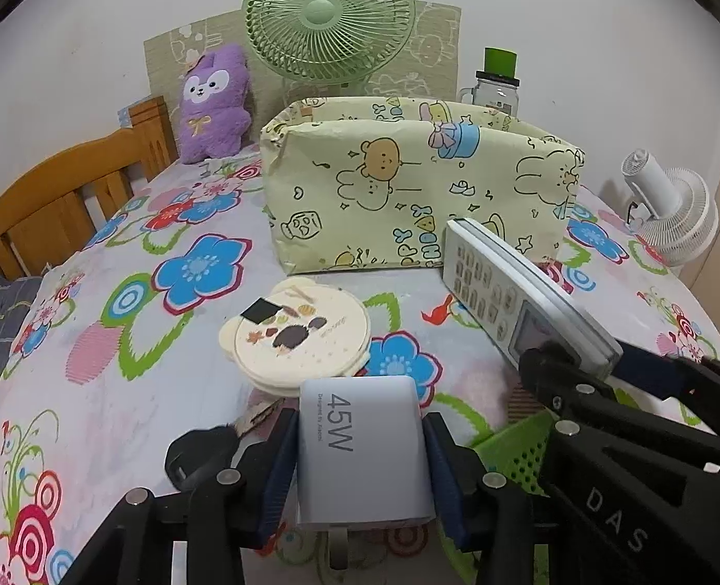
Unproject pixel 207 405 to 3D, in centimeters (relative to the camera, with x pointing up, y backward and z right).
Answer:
(-5.4, -13.7, -7.6)

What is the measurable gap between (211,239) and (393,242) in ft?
0.530

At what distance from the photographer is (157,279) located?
0.218 meters

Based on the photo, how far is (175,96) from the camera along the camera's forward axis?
1.526 ft

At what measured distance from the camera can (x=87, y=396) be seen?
0.445ft

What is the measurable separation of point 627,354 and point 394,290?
0.140 m

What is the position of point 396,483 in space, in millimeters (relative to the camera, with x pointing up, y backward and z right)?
(-60, -87, 12)

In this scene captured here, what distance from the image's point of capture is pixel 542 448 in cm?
10.9

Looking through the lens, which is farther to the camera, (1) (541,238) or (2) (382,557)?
(1) (541,238)

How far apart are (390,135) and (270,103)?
1.622 feet

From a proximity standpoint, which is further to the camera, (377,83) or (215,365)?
(377,83)

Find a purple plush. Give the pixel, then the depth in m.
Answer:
(213, 102), 0.416 m

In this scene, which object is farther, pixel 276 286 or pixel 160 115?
pixel 160 115

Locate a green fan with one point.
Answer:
(329, 19)

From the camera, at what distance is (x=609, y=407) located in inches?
2.69

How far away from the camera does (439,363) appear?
0.507 ft

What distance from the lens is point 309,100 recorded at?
10.11 inches

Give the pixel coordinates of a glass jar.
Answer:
[498,87]

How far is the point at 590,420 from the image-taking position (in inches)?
2.76

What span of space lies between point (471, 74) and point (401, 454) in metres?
0.661
